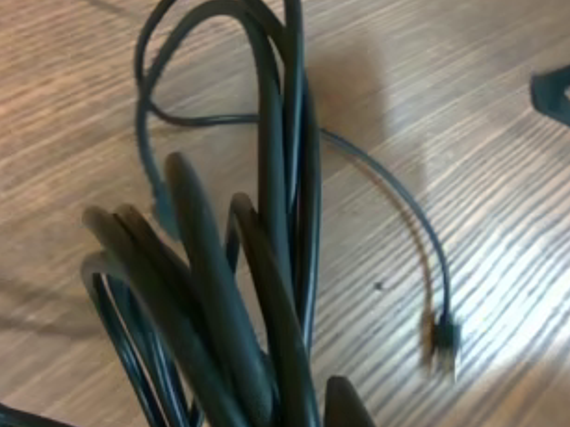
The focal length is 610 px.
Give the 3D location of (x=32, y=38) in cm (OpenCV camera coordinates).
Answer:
(-9.9, -6.9, 23.9)

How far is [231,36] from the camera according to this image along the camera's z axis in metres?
0.28

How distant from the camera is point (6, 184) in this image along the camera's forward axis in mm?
229

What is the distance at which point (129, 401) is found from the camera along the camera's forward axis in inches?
9.57

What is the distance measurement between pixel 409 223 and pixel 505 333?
0.09m

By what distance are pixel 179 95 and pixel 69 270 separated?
0.09 meters

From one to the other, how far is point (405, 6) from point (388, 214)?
120 mm

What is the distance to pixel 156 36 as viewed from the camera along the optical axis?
0.26 m

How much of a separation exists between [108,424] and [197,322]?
0.603ft

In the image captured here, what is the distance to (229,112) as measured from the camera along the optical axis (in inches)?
10.85

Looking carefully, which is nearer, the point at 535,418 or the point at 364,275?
the point at 364,275

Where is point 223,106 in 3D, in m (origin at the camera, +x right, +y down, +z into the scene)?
(-0.028, -0.049, 0.275)

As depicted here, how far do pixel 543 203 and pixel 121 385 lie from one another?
10.68 inches

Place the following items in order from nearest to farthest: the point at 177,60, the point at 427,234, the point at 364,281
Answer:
1. the point at 177,60
2. the point at 364,281
3. the point at 427,234

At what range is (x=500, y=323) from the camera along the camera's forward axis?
1.128ft

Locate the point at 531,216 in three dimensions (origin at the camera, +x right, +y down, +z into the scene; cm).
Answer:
(15.3, 0.2, 36.6)

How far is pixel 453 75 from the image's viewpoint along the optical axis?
34.6cm

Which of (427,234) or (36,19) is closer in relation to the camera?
(36,19)

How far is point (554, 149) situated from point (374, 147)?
147 mm

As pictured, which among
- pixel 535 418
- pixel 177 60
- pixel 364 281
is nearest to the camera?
pixel 177 60

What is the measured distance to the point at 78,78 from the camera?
0.806 ft

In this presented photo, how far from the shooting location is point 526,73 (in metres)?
0.38
